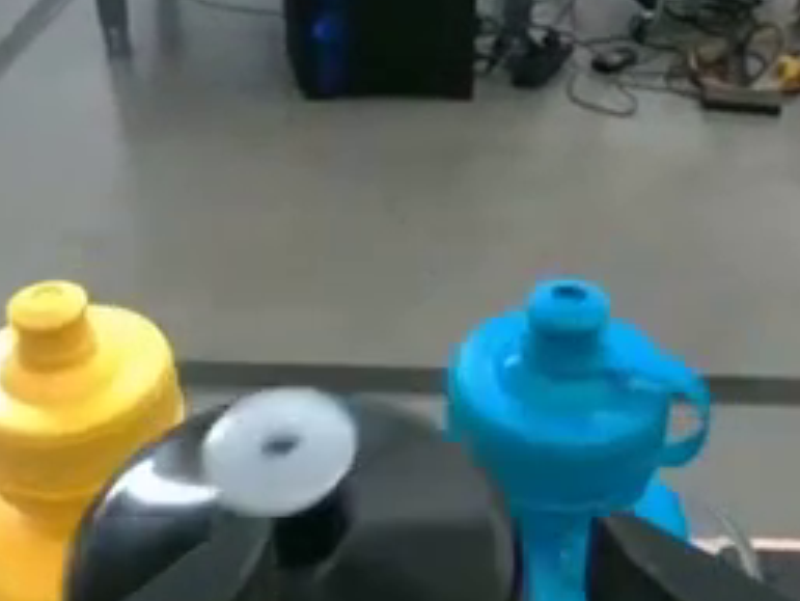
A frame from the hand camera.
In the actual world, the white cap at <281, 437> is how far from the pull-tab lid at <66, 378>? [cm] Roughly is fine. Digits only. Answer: 10
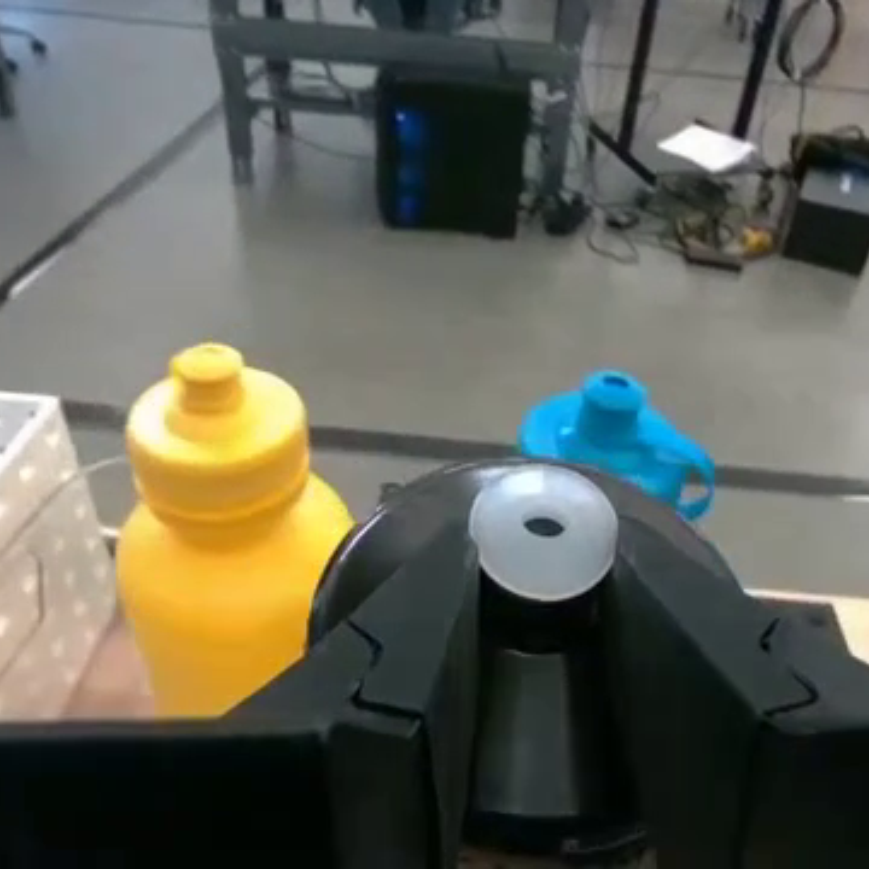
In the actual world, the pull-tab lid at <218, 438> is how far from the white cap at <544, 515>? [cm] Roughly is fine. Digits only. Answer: 13
